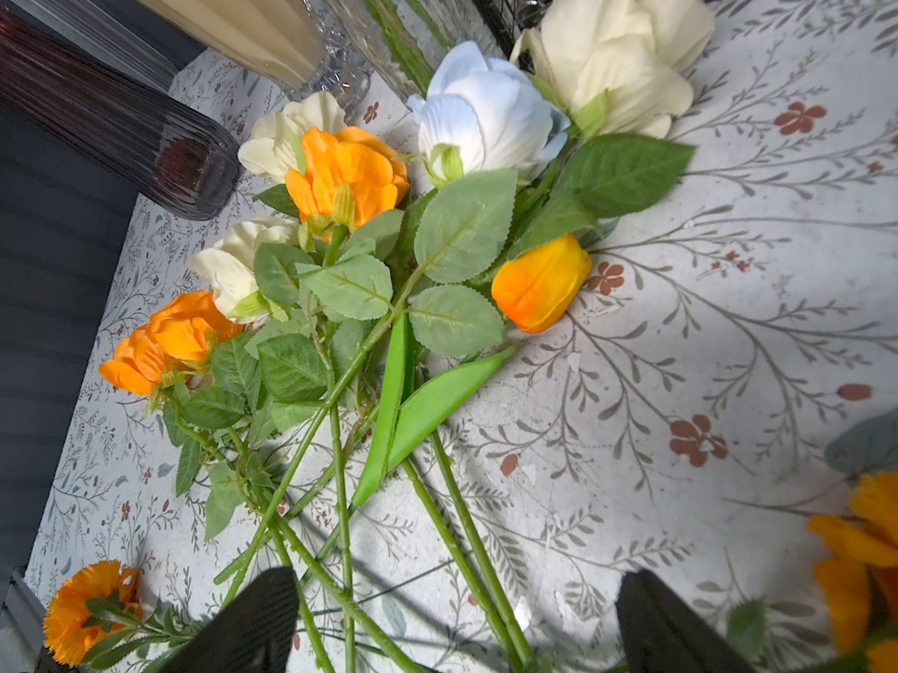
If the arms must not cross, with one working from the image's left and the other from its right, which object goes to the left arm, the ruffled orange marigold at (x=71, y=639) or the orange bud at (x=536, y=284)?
the ruffled orange marigold
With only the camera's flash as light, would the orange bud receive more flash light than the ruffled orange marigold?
yes
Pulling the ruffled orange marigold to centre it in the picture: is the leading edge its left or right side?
right
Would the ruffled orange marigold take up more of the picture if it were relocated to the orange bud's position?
yes
